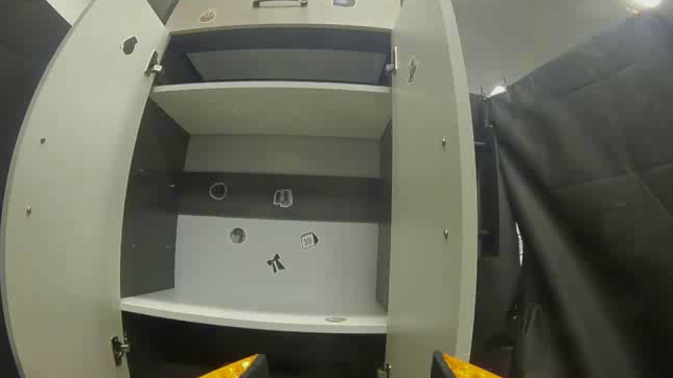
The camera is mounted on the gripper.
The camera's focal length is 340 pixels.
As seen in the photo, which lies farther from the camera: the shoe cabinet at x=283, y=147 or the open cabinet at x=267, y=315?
I think the shoe cabinet.
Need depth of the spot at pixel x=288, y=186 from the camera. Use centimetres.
About 82.7 cm.
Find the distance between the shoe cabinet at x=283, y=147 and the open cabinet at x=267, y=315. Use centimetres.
Just about 49.0 cm.
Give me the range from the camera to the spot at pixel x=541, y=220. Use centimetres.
Somewhere near 106.5 cm.
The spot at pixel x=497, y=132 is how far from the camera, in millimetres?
That's 1418 mm.
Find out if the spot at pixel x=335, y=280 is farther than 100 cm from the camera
No.
